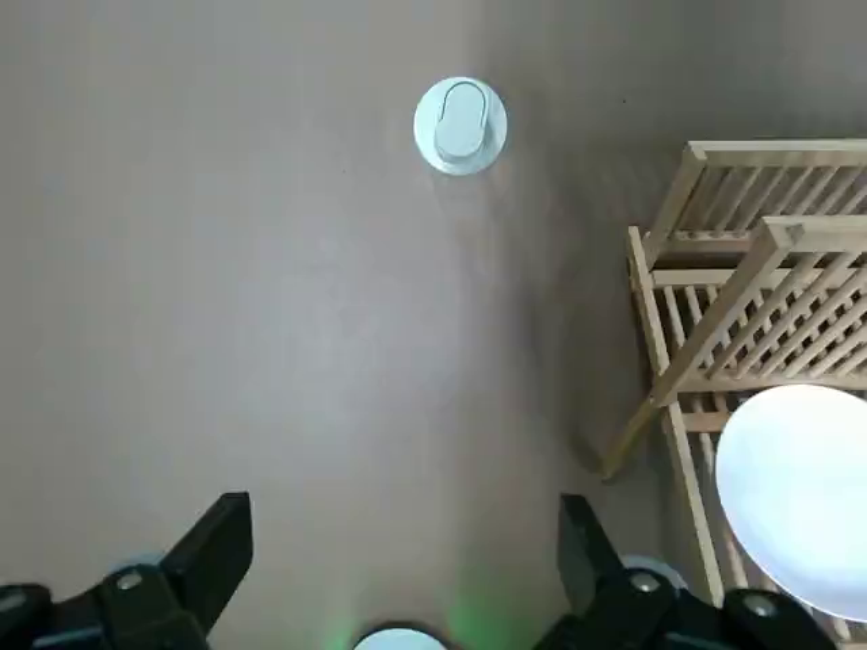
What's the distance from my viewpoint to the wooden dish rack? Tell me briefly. 0.323 metres from the camera.
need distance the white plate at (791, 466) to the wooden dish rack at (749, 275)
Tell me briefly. Around 0.237 metres, point to point.
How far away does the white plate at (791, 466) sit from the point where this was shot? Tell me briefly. 0.459 metres or so.
